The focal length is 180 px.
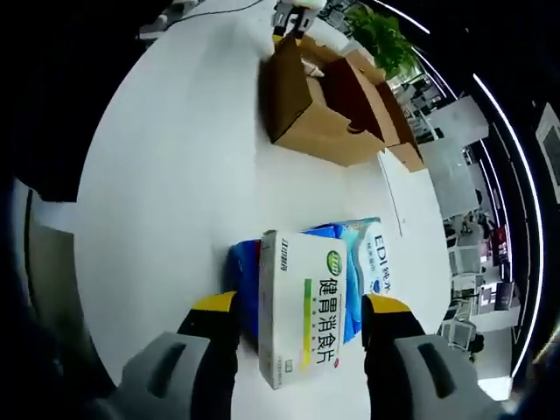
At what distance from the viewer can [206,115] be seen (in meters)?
0.197

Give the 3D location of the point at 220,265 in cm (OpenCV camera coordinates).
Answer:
(-7.1, 5.1, 16.9)

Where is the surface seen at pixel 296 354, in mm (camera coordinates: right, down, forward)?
(3, 98, 101)

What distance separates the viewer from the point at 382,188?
39.0 cm

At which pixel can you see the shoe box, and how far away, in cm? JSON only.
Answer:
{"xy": [316, 114], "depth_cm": 19.1}

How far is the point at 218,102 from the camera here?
21.1cm

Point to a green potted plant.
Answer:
[381, 39]

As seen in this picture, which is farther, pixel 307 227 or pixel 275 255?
pixel 307 227

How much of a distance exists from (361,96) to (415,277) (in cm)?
46.2

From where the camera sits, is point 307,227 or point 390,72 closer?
point 307,227

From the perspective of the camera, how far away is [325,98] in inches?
14.44

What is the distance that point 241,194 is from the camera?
0.662 ft

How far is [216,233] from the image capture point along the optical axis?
0.176 metres

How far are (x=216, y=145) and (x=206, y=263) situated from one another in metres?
0.136

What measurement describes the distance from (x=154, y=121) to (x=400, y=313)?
0.947 feet

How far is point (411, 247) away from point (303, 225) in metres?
0.362

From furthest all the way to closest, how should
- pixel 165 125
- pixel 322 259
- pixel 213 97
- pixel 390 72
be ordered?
pixel 390 72 → pixel 213 97 → pixel 165 125 → pixel 322 259

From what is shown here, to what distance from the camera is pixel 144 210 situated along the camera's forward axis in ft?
0.455

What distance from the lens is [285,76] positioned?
9.15 inches
